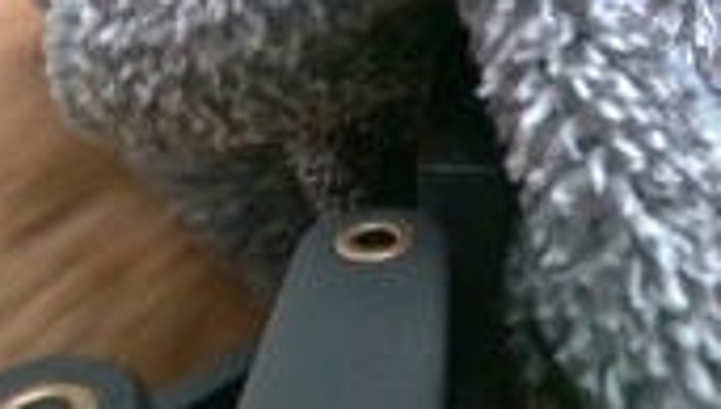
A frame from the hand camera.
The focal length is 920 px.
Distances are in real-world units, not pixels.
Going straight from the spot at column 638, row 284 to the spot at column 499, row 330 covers 2.0 centimetres.
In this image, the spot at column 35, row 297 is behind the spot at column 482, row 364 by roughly 14.6 centimetres.
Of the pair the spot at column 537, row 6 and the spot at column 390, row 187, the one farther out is the spot at column 390, row 187.
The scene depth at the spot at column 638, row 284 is 6.8 centimetres.
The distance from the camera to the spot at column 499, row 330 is 8.5 centimetres.
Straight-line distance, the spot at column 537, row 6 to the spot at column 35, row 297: 18.3 centimetres.
